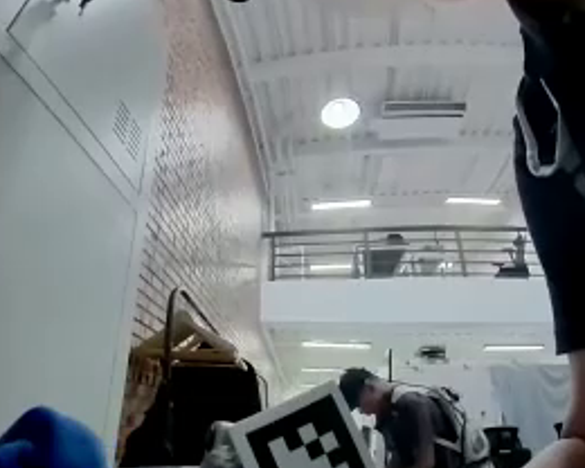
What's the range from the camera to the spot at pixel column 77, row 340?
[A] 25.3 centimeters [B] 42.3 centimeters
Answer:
[A] 25.3 centimeters
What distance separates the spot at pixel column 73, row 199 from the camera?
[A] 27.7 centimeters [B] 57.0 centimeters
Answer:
[A] 27.7 centimeters
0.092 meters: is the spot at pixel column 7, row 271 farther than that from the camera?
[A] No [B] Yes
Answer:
[B] Yes
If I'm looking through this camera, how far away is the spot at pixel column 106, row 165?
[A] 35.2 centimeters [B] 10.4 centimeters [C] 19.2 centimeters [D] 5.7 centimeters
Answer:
[A] 35.2 centimeters
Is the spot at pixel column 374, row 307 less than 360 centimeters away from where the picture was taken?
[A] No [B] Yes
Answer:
[A] No
